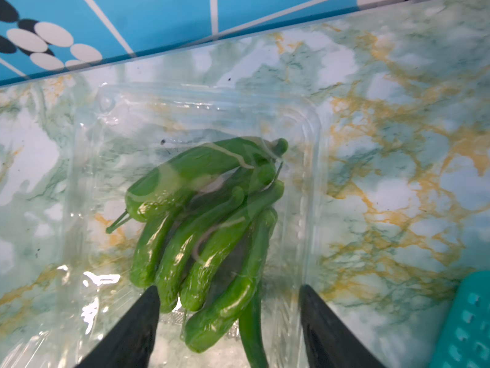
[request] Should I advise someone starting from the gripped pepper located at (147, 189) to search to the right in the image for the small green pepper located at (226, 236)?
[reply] Yes.
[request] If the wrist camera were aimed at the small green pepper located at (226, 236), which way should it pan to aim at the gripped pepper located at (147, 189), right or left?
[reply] Left.
